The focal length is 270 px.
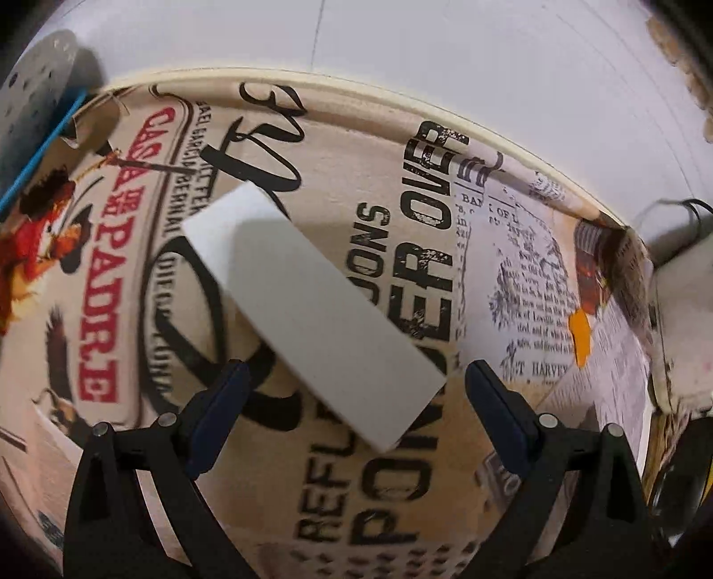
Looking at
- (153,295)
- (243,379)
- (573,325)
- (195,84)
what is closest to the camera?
(243,379)

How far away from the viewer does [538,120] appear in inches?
6.16

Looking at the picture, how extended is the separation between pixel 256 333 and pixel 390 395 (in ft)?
0.238

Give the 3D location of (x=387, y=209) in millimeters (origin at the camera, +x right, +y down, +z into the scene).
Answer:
(20, -51, 177)

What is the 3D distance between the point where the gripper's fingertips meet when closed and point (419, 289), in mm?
58

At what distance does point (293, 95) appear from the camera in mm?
159

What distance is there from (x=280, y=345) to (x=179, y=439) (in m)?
0.064

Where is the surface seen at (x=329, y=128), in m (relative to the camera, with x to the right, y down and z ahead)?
(-0.022, -0.125, 0.190)

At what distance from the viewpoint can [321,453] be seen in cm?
11.7

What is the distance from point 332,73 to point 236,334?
0.190 m

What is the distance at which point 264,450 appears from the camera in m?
0.111

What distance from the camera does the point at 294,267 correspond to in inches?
5.16

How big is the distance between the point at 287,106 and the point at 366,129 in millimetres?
64

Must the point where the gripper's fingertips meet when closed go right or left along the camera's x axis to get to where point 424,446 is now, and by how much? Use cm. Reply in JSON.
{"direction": "right", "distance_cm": 3.7}

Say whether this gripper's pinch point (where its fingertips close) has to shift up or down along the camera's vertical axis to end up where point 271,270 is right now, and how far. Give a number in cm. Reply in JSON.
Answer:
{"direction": "up", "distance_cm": 4.3}

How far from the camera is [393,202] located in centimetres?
18.0

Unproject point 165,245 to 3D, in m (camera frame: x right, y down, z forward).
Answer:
(-0.115, -0.025, 0.134)

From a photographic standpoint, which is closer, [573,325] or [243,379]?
[243,379]

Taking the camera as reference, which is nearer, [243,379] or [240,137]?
[243,379]

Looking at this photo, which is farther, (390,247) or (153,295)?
(390,247)

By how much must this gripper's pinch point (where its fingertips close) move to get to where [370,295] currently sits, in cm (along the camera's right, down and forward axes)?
(0.8, -3.0, 2.2)

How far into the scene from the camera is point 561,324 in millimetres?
182

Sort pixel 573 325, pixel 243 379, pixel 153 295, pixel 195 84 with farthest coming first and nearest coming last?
pixel 573 325 → pixel 195 84 → pixel 153 295 → pixel 243 379

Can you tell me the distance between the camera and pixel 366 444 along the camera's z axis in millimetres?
123

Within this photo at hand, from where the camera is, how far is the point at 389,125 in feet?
0.589

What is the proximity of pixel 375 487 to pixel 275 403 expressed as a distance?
2.71 inches

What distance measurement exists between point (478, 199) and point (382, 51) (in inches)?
5.50
